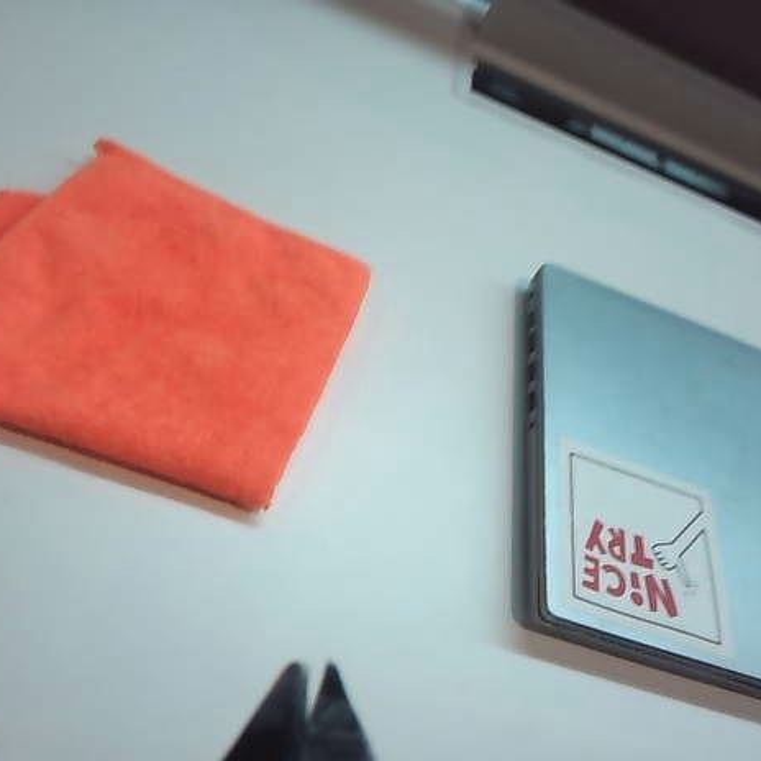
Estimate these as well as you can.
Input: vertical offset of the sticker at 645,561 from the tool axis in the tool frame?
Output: down by 155 millimetres
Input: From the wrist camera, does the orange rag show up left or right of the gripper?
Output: left
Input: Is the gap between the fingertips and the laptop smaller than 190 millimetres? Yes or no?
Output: no
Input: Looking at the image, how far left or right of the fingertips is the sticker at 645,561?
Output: right by 128 millimetres
